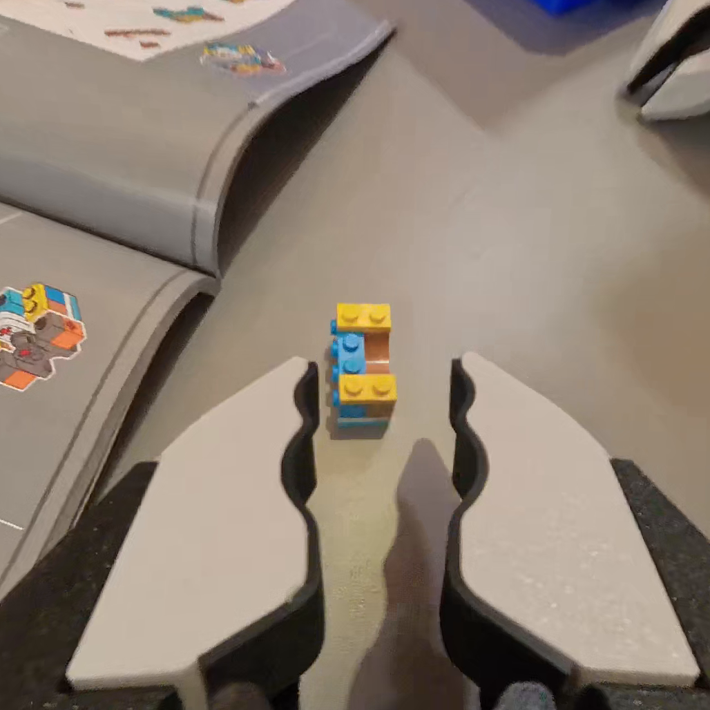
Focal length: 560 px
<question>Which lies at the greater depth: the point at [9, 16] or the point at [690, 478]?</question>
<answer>The point at [9, 16].</answer>
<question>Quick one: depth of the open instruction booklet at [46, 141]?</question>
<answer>It's 18.0 cm away.</answer>
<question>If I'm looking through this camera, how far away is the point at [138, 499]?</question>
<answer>Its depth is about 8.6 cm.</answer>
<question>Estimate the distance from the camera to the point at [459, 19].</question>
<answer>That's 27.7 cm.</answer>
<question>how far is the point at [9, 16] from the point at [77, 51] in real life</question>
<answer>It's about 3.1 cm.</answer>
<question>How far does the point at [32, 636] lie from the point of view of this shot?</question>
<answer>Approximately 6.6 cm.</answer>
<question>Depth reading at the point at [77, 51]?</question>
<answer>It's 19.2 cm away.</answer>
